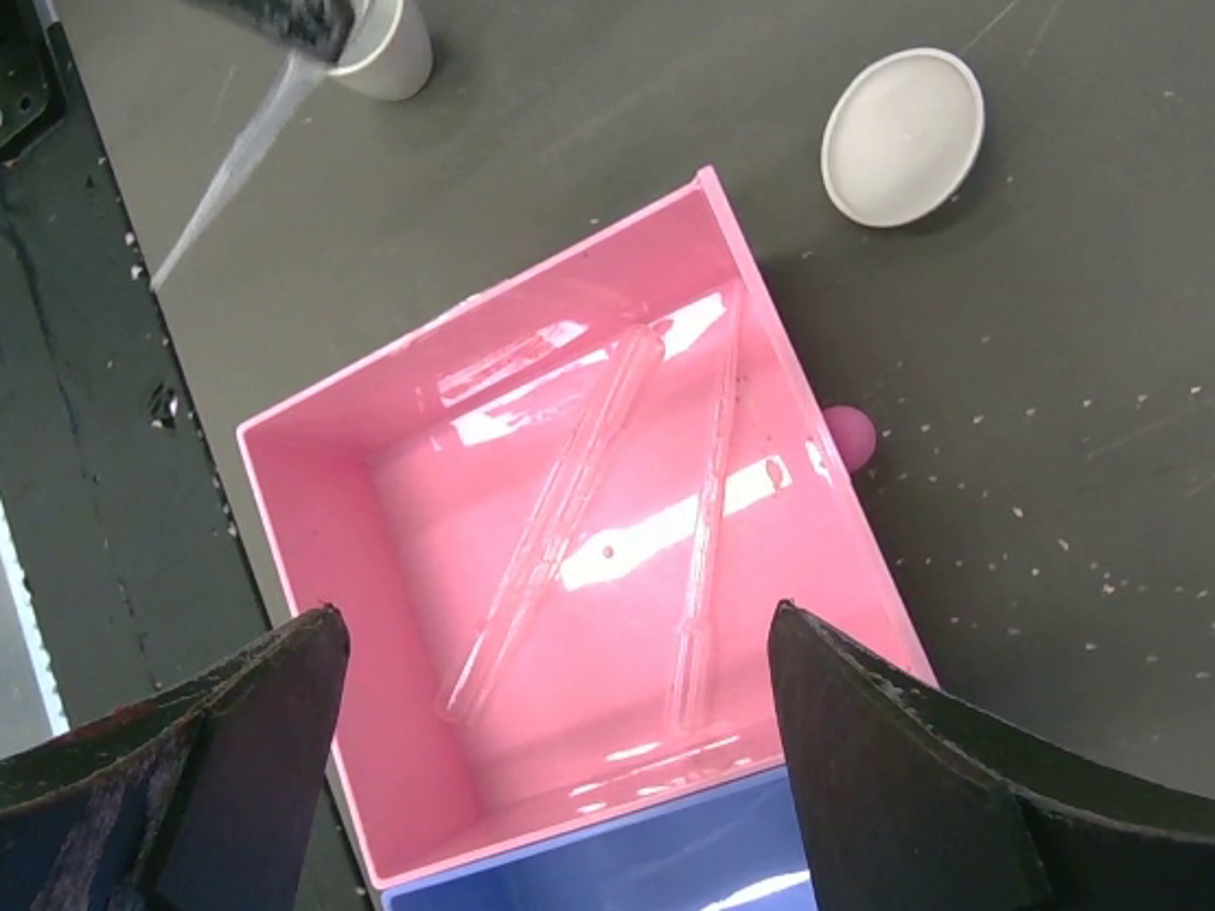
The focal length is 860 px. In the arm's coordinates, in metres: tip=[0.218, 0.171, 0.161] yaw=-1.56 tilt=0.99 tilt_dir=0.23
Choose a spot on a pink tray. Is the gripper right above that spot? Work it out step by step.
Pink tray: at (399, 474)
Going straight down, the gripper lands at: (702, 611)
Gap right in the image ≈ -0.117 m
Gap up in the image ≈ 0.050 m
Image right, in the arm's axes = (cos(yaw), sin(yaw)) = (cos(-1.56), sin(-1.56)) = (0.011, -1.000)
Image up, in the arm's axes = (-sin(yaw), cos(yaw)) = (1.000, 0.011)
Move = gap right × image right + gap up × image up = -0.117 × (0.011, -1.000) + 0.050 × (1.000, 0.011) = (0.049, 0.118) m
Goal = tip + move = (0.218, 0.171) + (0.049, 0.118) = (0.267, 0.289) m
Length of the move = √(0.049² + 0.118²) = 0.128 m
Lined up (within 0.02 m)? 0.128 ≥ 0.02, so no
